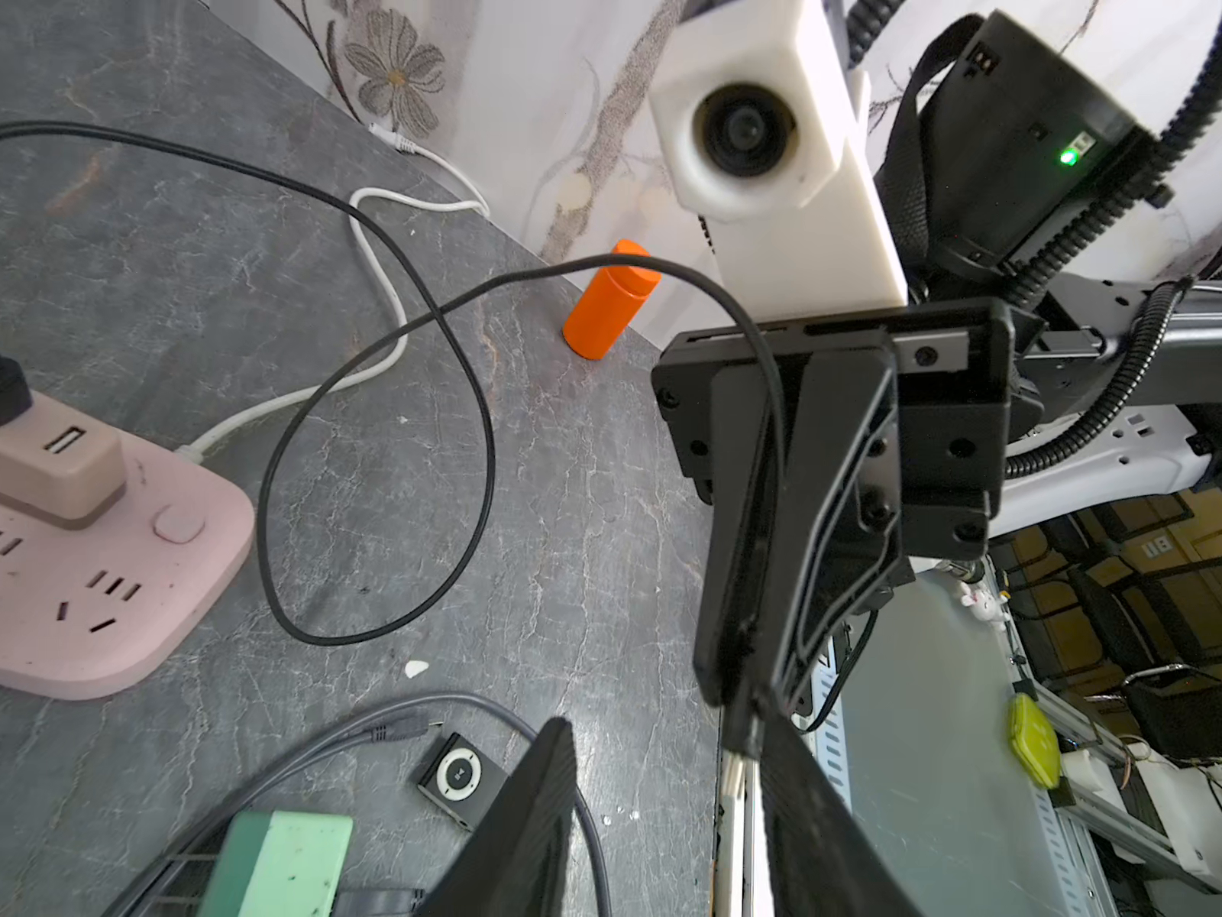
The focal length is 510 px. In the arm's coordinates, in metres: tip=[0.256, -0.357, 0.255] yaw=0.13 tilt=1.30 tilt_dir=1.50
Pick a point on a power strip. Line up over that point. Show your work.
Power strip: pixel (56, 613)
Spot straight below the gripper: (364, 890)
Gap right in the image ≈ -0.151 m
Gap up in the image ≈ 0.070 m
Image right, in the arm's axes = (cos(yaw), sin(yaw)) = (cos(0.13), sin(0.13)) = (0.992, 0.130)
Image up, in the arm's axes = (-sin(yaw), cos(yaw)) = (-0.130, 0.992)
Move = gap right · image right + gap up · image up = -0.151 · (0.992, 0.130) + 0.070 · (-0.130, 0.992) = (-0.159, 0.050) m
Target = tip + move = (0.256, -0.357) + (-0.159, 0.050) = (0.097, -0.307) m
Distance to move = √((-0.159)² + 0.050²) = 0.167 m
Lined up before moving (within 0.02 m)? 0.167 ≥ 0.02, so no
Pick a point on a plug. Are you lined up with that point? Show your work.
Plug: pixel (56, 475)
Spot straight below the gripper: (364, 890)
Gap right in the image ≈ -0.164 m
Gap up in the image ≈ 0.100 m
Image right, in the arm's axes = (cos(yaw), sin(yaw)) = (cos(0.13), sin(0.13)) = (0.992, 0.130)
Image up, in the arm's axes = (-sin(yaw), cos(yaw)) = (-0.130, 0.992)
Move = gap right · image right + gap up · image up = -0.164 · (0.992, 0.130) + 0.100 · (-0.130, 0.992) = (-0.176, 0.078) m
Target = tip + move = (0.256, -0.357) + (-0.176, 0.078) = (0.080, -0.279) m
Distance to move = √((-0.176)² + 0.078²) = 0.193 m
Lined up (within 0.02 m)? 0.193 ≥ 0.02, so no
